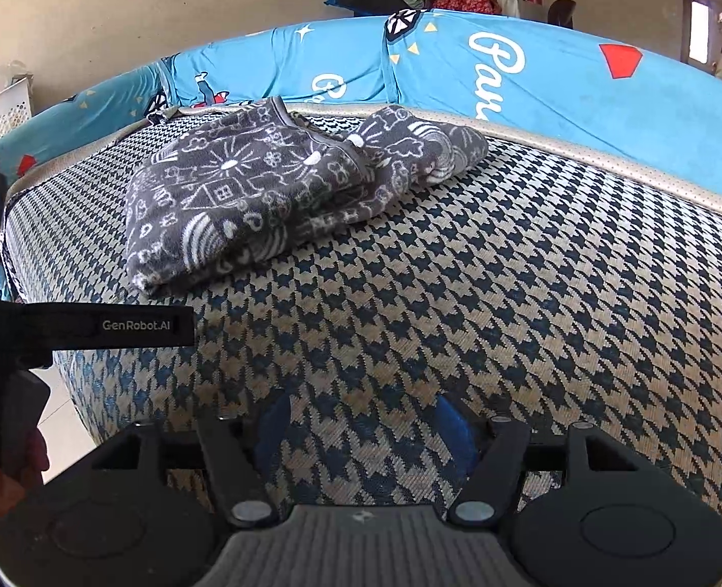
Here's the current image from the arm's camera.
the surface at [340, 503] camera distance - 14.7 cm
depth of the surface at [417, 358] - 20.7 cm
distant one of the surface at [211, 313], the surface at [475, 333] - The surface at [211, 313]
